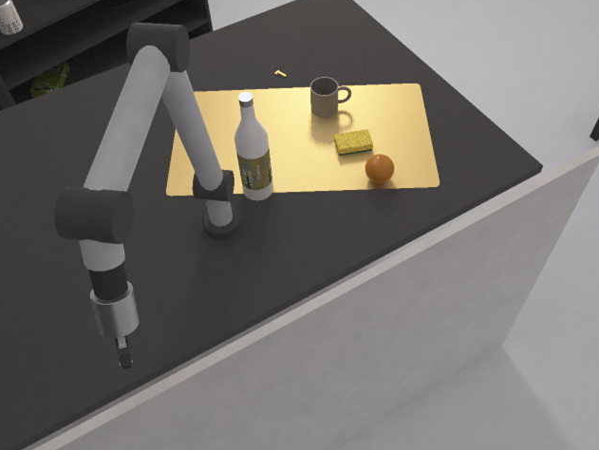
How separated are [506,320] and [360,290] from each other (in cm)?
92.6

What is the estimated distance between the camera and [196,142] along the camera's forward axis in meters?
1.12

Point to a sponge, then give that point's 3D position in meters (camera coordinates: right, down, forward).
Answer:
(353,142), at (0.139, -0.211, 1.556)

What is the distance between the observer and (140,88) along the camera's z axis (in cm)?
84.9

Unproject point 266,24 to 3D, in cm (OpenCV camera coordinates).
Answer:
(-10.5, -63.6, 190.9)

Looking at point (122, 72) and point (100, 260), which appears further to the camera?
point (122, 72)

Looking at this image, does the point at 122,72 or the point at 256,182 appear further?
the point at 122,72

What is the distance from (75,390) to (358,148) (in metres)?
0.86

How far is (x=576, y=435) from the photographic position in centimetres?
195.4

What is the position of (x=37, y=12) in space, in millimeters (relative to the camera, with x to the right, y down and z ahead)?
(-914, -740, 2092)

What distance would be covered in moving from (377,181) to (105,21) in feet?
4.65

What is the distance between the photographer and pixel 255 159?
1.37 meters

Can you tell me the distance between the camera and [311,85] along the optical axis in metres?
1.62

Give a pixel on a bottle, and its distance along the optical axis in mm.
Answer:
(252, 152), 1348 mm

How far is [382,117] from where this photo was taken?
64.64 inches

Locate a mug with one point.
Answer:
(326, 103)

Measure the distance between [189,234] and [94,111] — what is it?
53.5 centimetres

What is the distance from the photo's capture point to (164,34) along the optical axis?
885 millimetres

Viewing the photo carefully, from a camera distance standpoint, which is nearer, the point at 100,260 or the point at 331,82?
the point at 100,260

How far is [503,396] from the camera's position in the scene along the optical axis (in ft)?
6.68
